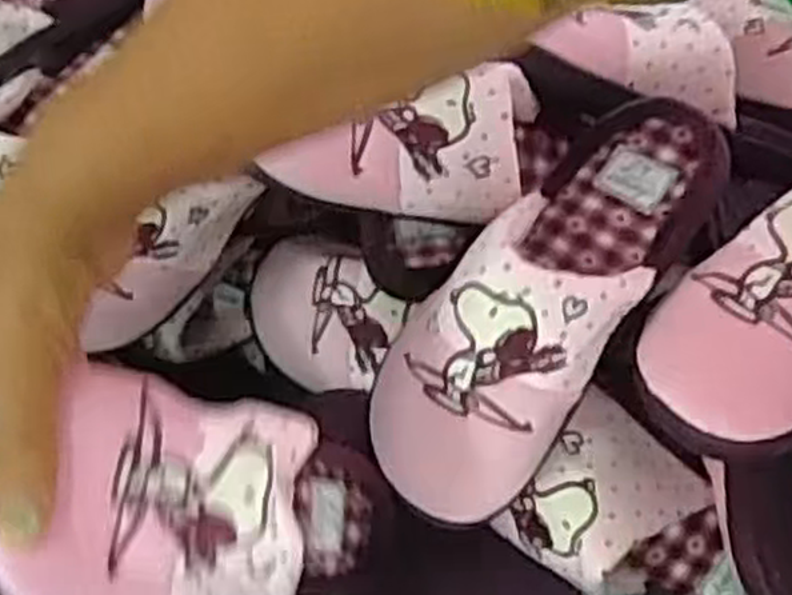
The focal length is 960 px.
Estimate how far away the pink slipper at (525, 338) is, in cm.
48.1
